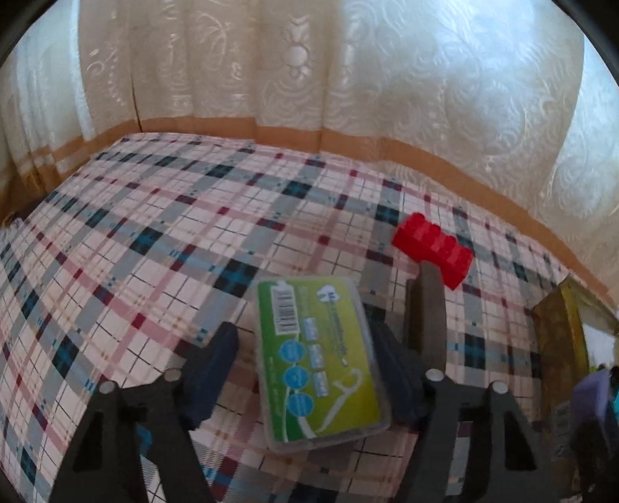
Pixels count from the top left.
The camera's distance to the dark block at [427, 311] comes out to 117mm.
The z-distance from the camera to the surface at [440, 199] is 240mm.
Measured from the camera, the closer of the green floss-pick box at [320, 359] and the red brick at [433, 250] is the green floss-pick box.
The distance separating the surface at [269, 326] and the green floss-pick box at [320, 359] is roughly 25mm.
